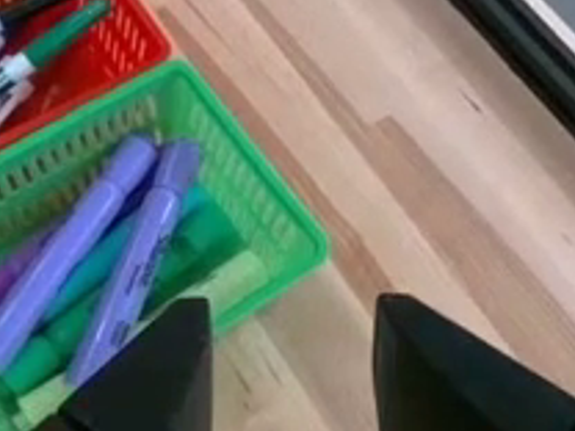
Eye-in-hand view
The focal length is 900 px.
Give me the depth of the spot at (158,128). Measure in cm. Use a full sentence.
Relative to the camera, the spot at (158,128) sits at a depth of 40.3 cm.
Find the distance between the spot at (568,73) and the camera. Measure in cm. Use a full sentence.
The depth of the spot at (568,73) is 45.7 cm.
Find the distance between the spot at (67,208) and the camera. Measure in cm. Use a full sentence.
In camera coordinates, the spot at (67,208) has a depth of 40.3 cm.
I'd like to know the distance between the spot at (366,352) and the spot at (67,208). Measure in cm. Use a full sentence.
The spot at (366,352) and the spot at (67,208) are 14.8 cm apart.
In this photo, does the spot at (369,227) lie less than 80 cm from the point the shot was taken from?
yes
